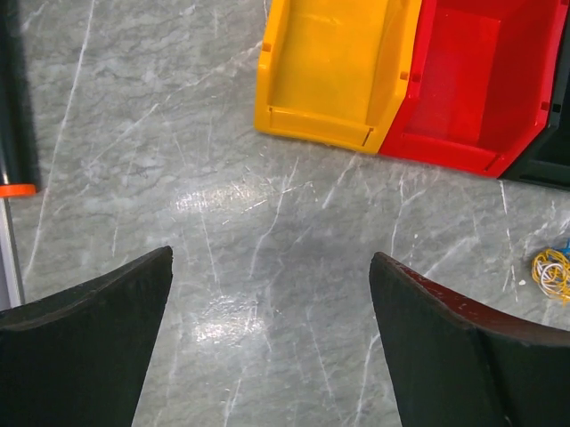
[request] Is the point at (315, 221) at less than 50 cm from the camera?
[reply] yes
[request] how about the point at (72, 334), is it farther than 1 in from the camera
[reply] yes
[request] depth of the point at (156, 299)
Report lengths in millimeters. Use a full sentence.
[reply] The camera sees the point at (156, 299) at a depth of 132 mm.
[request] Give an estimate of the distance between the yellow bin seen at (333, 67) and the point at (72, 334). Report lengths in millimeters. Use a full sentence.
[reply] As the crow flies, the yellow bin seen at (333, 67) to the point at (72, 334) is 343 mm.
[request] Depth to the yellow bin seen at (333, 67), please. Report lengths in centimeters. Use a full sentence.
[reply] Relative to the camera, the yellow bin seen at (333, 67) sits at a depth of 35.5 cm.
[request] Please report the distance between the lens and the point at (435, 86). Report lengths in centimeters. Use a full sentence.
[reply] In camera coordinates, the point at (435, 86) has a depth of 35.9 cm.
